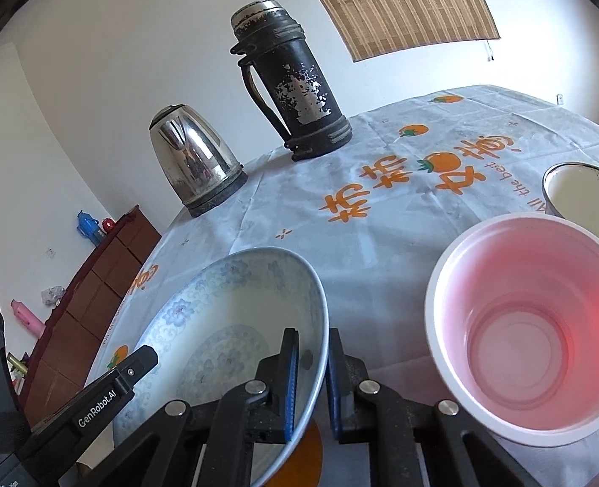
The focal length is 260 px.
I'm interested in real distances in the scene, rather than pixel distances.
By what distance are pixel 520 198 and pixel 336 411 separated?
243 mm

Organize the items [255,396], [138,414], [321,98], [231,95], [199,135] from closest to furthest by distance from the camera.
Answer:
[255,396], [138,414], [321,98], [199,135], [231,95]

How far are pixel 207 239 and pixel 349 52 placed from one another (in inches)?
63.54

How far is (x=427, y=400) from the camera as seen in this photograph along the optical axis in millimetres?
107

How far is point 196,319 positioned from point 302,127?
15.07 inches

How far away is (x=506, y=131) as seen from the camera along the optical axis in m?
0.269

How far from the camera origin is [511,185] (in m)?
0.191

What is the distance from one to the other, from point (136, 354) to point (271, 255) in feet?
0.425

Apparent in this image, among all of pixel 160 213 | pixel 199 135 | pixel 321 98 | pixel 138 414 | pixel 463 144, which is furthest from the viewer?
pixel 160 213

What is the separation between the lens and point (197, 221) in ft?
1.677

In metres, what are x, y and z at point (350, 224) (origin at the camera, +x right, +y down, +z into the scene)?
(0.051, -0.019, 0.258)

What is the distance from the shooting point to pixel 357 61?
1351 millimetres

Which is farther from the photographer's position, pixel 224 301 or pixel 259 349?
pixel 224 301

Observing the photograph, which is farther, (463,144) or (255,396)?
(463,144)

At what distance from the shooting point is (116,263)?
173.7cm

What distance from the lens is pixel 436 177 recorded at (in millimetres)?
255

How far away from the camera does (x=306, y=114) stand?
426 mm

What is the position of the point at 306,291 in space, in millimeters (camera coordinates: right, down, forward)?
(4, 26, 138)

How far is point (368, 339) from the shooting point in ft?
0.509

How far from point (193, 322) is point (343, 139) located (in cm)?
40.6

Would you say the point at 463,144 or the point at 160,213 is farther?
the point at 160,213

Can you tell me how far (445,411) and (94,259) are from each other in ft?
7.404

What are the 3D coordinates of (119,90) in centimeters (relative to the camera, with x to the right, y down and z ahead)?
(-143.0, -126.4, 143.3)
